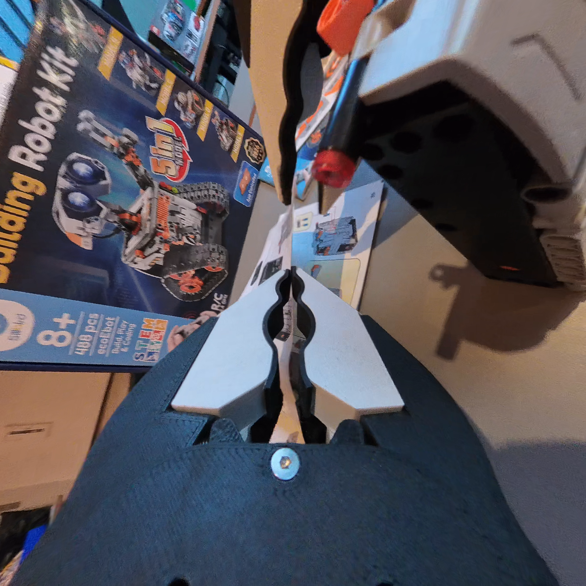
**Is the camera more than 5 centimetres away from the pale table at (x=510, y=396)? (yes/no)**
Yes

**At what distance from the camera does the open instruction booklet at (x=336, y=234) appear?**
19.7 centimetres

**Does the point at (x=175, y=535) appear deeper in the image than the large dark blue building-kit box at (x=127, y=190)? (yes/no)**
No

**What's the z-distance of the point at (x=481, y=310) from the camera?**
11.4 centimetres

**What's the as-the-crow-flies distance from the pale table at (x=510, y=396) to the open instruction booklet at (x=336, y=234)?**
14.2 centimetres

